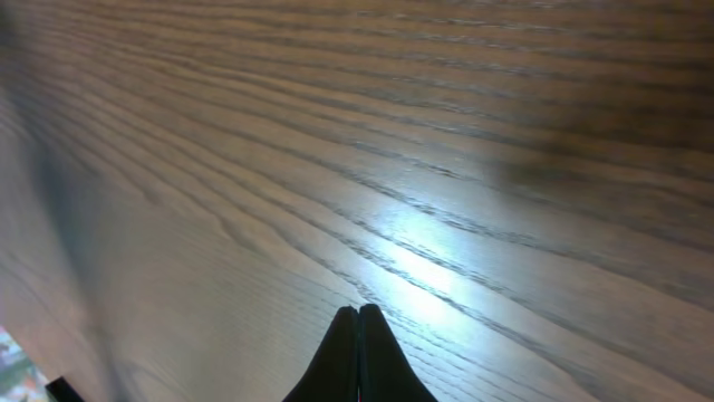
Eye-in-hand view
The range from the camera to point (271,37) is 15cm.
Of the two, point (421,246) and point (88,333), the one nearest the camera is point (421,246).
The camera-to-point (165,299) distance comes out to 27cm.
